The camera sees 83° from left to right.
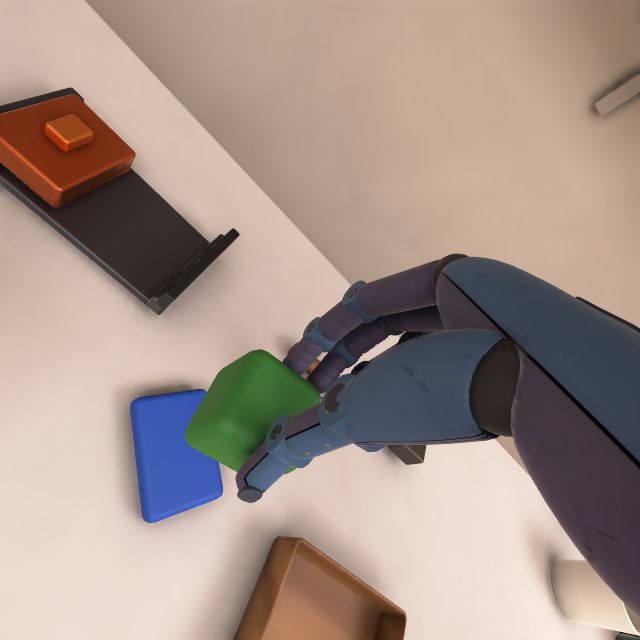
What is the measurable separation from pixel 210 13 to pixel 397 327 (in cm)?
90.4

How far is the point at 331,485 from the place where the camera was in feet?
1.248

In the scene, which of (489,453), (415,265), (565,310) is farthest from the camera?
(415,265)

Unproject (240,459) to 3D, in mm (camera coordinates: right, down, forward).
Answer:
(-39, 68, 176)

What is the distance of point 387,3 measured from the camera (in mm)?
647

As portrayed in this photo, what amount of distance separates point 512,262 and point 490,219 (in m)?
0.129

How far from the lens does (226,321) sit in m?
0.368

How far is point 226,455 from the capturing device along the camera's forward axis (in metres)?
0.178

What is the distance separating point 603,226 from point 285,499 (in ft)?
2.766

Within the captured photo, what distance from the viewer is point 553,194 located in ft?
2.474

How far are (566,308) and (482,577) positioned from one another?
0.563m

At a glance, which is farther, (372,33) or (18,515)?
(372,33)

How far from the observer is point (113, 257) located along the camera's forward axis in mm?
306

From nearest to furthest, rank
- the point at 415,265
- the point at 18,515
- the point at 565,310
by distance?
1. the point at 565,310
2. the point at 18,515
3. the point at 415,265

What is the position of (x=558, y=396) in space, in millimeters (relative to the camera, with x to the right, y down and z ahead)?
(44, 14, 66)

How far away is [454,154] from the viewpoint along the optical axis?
77.0 cm

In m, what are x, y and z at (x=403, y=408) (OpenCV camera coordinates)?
(0.022, 0.023, 0.094)

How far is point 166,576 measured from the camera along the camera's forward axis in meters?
0.258

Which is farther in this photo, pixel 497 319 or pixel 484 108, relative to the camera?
pixel 484 108

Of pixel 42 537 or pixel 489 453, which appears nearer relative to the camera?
pixel 42 537

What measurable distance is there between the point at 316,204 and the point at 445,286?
2.959 feet

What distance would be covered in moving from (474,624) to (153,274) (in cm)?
55.3

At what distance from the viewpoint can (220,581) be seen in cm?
28.0
